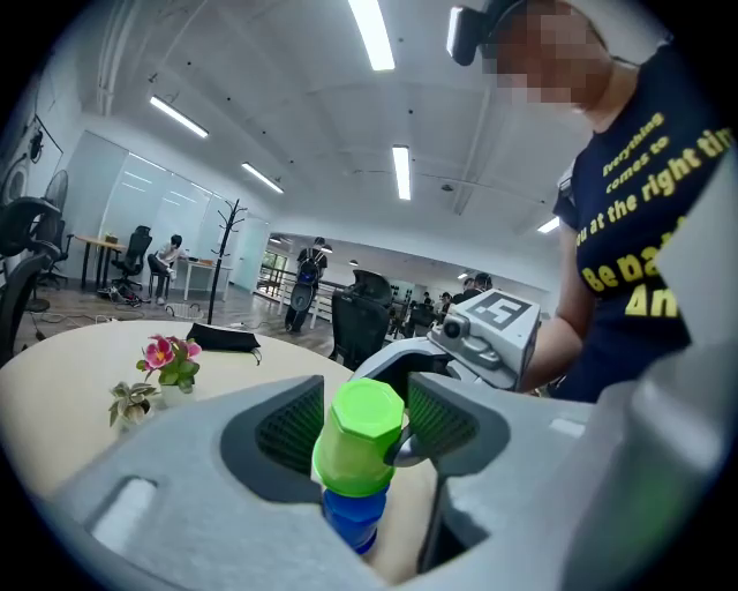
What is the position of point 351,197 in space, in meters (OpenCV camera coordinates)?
(-0.460, -2.550, 4.456)

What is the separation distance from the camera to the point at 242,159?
3341mm

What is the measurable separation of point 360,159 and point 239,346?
4088mm

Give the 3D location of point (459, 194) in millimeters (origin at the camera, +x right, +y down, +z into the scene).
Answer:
(1888, -1981, 3086)

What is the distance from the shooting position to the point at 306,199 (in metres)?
4.779

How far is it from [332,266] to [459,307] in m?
5.496

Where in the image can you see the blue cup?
(351, 520)

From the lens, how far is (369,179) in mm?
3821

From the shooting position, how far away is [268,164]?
11.677 feet

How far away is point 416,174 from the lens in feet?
9.871

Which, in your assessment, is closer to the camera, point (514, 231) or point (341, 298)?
point (341, 298)

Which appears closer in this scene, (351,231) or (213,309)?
(213,309)

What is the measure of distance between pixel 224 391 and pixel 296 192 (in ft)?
19.627

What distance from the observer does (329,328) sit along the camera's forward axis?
3.932 m

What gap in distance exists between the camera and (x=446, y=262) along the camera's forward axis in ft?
12.806

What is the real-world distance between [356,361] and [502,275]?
166.69 inches

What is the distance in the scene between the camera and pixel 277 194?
4870 mm

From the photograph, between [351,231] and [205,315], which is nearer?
[205,315]
